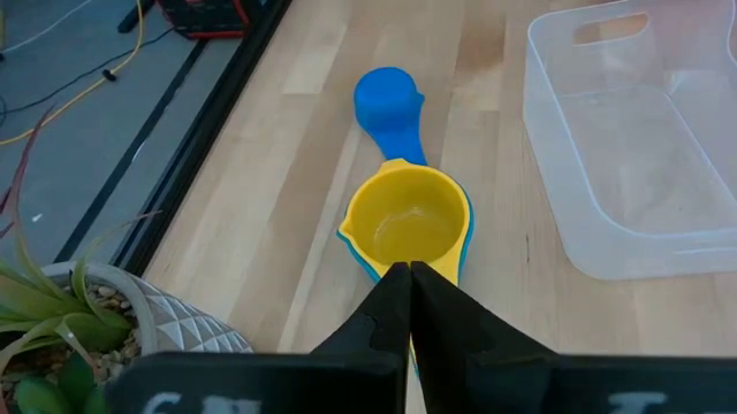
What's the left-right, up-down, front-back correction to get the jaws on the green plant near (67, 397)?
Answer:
5.0 in left / 2.3 in down / 0.4 in forward
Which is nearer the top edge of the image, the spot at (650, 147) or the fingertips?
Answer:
The spot at (650, 147)
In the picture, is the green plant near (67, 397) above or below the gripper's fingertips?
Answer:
Below
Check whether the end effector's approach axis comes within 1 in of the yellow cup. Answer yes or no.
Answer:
No
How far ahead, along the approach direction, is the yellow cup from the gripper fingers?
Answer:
Roughly 6.0 in
